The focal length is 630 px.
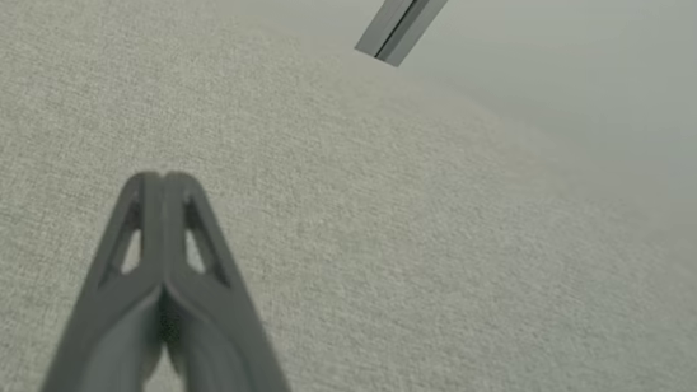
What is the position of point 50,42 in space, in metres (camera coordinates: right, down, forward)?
(-0.137, -0.072, 0.265)

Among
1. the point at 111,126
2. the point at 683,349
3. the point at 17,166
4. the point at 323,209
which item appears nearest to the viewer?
the point at 17,166

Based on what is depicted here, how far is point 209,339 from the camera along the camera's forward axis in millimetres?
73

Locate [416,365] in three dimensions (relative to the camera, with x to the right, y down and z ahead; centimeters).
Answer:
(2.3, 6.1, 24.4)

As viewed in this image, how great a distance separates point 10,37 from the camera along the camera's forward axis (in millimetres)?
252

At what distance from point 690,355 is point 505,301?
0.111 meters

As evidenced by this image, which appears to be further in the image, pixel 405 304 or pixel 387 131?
pixel 387 131

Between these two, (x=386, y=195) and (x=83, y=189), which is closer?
(x=83, y=189)

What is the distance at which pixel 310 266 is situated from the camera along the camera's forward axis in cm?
24.8

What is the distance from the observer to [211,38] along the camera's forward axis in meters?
0.350

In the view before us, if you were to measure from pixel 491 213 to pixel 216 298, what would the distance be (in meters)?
0.289

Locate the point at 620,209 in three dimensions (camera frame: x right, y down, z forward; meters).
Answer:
(0.168, 0.007, 0.457)

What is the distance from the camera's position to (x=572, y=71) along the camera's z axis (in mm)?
843

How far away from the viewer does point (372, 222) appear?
0.947 feet

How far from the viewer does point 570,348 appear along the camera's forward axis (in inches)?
11.87

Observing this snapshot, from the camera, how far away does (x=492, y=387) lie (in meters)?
0.258

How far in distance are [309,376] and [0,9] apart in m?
0.218

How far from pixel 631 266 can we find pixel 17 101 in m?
0.335

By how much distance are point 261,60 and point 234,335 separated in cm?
30.2

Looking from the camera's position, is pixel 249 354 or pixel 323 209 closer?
pixel 249 354

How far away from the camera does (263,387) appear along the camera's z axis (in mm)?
69

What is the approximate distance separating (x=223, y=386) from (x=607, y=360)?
0.902 ft

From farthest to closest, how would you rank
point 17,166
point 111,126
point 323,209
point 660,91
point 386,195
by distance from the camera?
point 660,91, point 386,195, point 323,209, point 111,126, point 17,166
